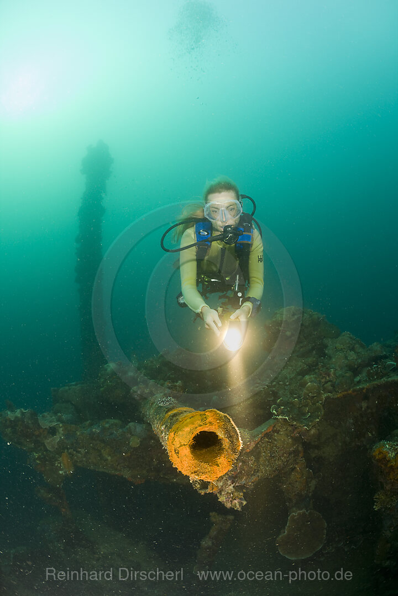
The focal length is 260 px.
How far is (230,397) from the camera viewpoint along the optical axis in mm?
4137

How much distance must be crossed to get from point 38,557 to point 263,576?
332 centimetres

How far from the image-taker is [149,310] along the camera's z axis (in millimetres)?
9453

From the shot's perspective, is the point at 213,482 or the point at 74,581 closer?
the point at 213,482

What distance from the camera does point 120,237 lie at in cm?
884

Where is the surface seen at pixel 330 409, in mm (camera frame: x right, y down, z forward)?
(1692, 1429, 3332)

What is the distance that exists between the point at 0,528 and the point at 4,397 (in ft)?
92.4

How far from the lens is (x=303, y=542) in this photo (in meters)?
2.93

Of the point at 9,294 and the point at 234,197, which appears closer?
the point at 234,197

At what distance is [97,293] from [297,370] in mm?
9825

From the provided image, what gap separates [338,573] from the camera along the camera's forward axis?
2775 millimetres

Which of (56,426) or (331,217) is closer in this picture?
(56,426)

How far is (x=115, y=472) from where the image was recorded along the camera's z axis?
3729 millimetres

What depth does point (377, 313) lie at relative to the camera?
4628 centimetres

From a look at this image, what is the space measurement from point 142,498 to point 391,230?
8082 cm

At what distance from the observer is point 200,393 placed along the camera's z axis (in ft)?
15.7

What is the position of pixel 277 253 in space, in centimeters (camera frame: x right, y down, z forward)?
(264, -151, 870)

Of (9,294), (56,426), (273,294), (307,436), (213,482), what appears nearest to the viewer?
(213,482)

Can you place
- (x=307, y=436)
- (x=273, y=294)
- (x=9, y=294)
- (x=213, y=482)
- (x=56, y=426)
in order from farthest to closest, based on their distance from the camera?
1. (x=9, y=294)
2. (x=273, y=294)
3. (x=56, y=426)
4. (x=307, y=436)
5. (x=213, y=482)

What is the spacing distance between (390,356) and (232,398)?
2.86 metres

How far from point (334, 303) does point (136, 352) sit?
4455cm

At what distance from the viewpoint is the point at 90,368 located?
9102mm

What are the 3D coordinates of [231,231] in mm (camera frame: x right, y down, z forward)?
(520, -1071, 4176)
